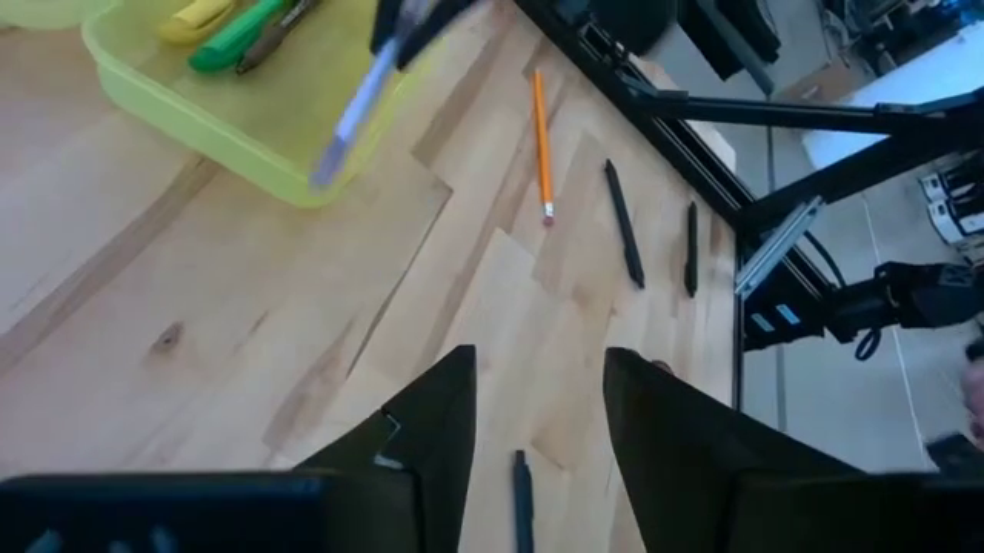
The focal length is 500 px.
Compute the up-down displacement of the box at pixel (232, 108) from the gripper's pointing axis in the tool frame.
up by 52 mm
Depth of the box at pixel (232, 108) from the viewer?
292 mm
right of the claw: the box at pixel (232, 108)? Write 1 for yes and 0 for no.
0
